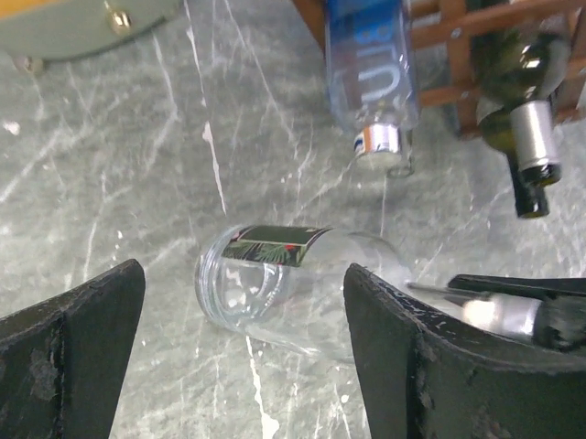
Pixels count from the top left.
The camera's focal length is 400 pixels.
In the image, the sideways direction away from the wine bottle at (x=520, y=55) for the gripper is left.
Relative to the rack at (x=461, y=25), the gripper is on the left.
